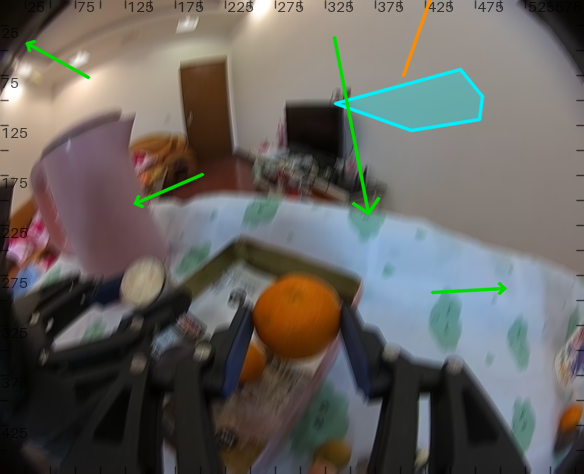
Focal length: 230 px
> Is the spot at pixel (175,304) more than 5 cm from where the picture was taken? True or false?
True
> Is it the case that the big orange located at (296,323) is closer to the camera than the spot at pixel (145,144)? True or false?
True
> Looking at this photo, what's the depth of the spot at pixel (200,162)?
Around 375.2 cm
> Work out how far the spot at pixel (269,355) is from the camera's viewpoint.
Around 18.3 cm
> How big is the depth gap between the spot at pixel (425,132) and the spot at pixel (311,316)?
Around 88.6 cm
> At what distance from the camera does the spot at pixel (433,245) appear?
Around 21.8 cm
